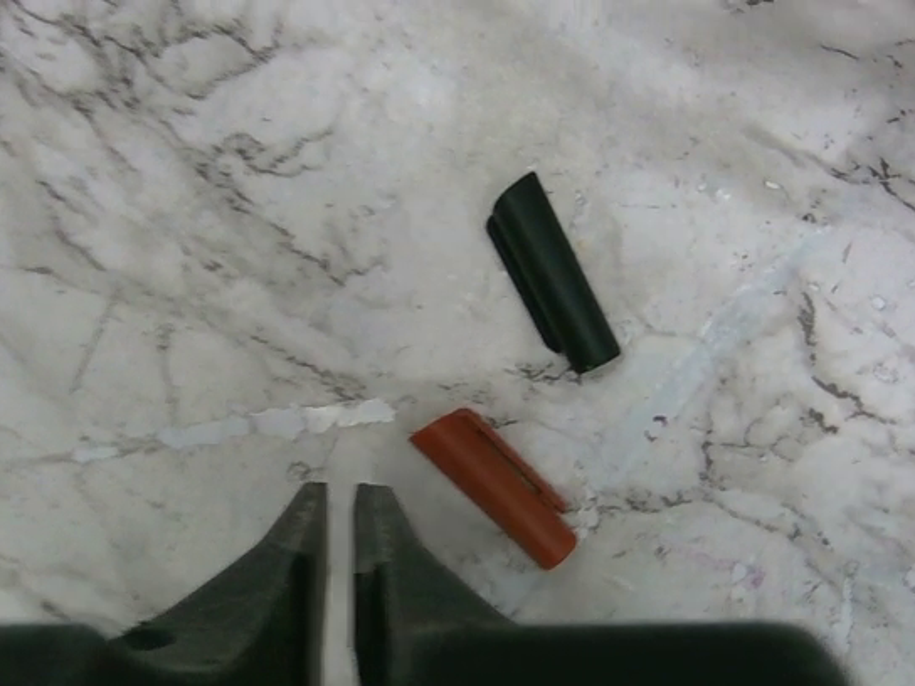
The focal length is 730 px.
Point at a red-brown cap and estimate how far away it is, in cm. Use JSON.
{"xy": [454, 441], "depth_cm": 16.1}
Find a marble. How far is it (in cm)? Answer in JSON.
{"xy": [88, 290], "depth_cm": 18.9}
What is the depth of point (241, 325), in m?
0.18
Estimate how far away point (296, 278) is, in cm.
17.3
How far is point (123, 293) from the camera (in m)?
0.19
